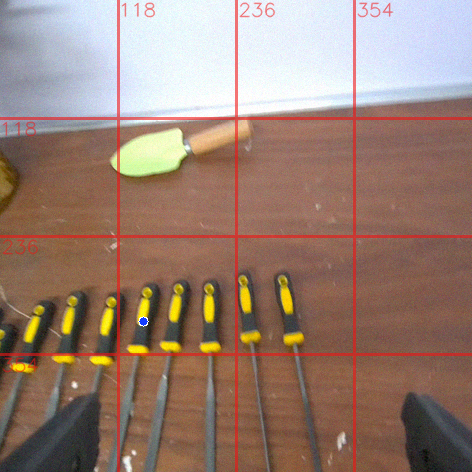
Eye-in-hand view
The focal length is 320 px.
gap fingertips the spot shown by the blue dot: 23 cm
